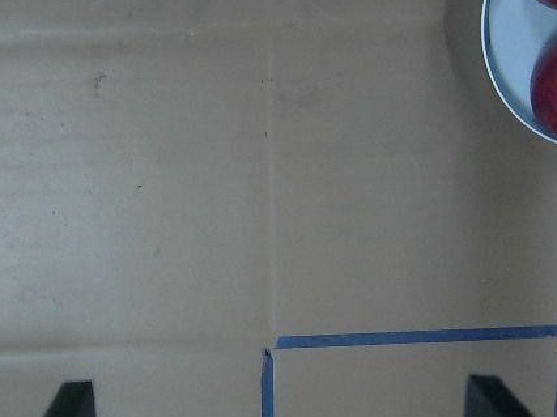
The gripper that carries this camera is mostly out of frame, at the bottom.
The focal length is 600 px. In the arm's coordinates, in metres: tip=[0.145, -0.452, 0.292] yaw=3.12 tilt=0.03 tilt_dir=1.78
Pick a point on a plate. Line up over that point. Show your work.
Plate: pixel (518, 26)
Going straight down, the gripper lands at: (246, 202)
Offset right in the picture ~ 0.192 m
Offset up in the picture ~ 0.125 m
Picture right, in the arm's axes = (cos(yaw), sin(yaw)) = (cos(3.12), sin(3.12)) = (-1.000, 0.022)
Picture up, in the arm's axes = (-sin(yaw), cos(yaw)) = (-0.022, -1.000)
Move = offset right * picture right + offset up * picture up = 0.192 * (-1.000, 0.022) + 0.125 * (-0.022, -1.000) = (-0.195, -0.121) m
New position = tip + move = (0.145, -0.452) + (-0.195, -0.121) = (-0.050, -0.573) m
Length of the move = sqrt((-0.195)**2 + (-0.121)**2) = 0.229 m
Lined up before moving (within 0.02 m)? 0.229 >= 0.02, so no
